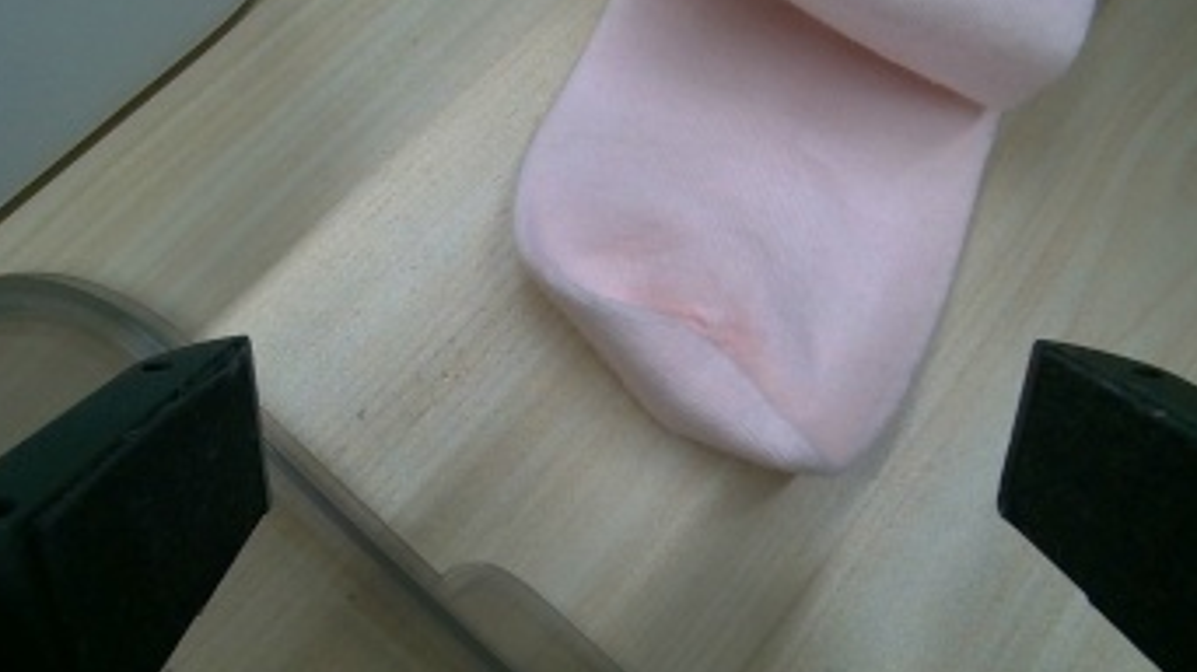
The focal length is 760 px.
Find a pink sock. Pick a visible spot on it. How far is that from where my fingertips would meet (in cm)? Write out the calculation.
Where the fingertips would meet: at (648, 377), depth: about 11.2 cm
Pink sock: at (754, 166), depth: about 14.6 cm
Ahead = object depth - fingertip depth = 14.6 - 11.2 = 3.4 cm
Right of the fingertips: about 2.4 cm
Down from the fingertips: about -4.0 cm
Distance = sqrt(ahead^2 + right^2 + down^2) = sqrt(3.4^2 + 2.4^2 + (-4.0)^2) = 5.8 cm
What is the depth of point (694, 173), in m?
0.145
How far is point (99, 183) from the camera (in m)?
0.138
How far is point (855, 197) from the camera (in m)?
0.145
